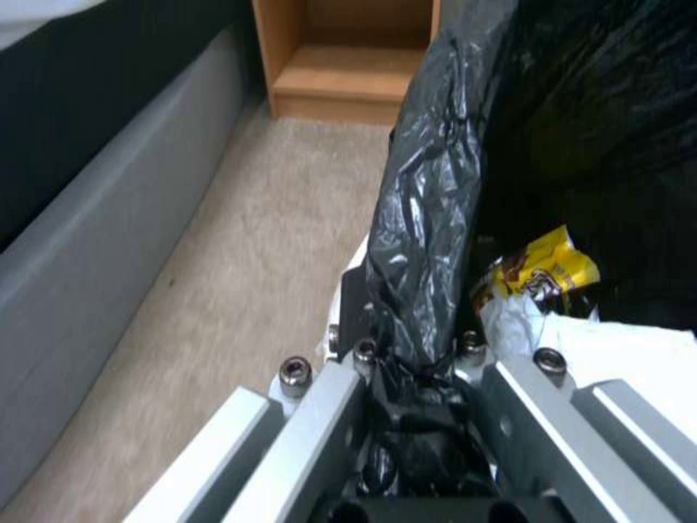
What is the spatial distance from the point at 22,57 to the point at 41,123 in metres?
0.06

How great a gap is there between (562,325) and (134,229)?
22.34 inches

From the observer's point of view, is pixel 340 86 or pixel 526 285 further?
pixel 340 86

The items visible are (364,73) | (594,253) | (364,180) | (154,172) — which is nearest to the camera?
(594,253)

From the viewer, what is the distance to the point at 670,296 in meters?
0.21

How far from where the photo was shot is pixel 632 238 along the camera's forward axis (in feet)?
0.70

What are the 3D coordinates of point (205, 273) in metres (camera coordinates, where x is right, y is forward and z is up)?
(-0.248, 0.623, -0.004)

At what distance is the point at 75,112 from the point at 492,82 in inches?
21.11

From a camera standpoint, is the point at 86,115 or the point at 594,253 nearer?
the point at 594,253

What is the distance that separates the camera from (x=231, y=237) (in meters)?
0.67

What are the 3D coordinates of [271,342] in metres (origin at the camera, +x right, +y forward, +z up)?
(-0.115, 0.540, -0.081)

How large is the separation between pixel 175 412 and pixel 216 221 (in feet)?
0.98

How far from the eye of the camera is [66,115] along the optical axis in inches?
17.40

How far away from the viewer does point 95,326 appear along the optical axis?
49.9 centimetres

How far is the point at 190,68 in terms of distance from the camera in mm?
647

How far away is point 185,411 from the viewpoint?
48.8cm

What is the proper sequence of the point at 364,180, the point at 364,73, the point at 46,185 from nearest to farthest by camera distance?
the point at 46,185
the point at 364,180
the point at 364,73

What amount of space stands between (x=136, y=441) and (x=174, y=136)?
14.42 inches

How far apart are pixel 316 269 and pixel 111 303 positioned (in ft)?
1.01

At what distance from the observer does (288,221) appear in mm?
681

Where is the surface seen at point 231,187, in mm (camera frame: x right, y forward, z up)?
(-242, 747, 129)

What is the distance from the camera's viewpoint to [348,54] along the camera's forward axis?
906 millimetres

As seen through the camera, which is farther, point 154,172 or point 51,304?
point 154,172
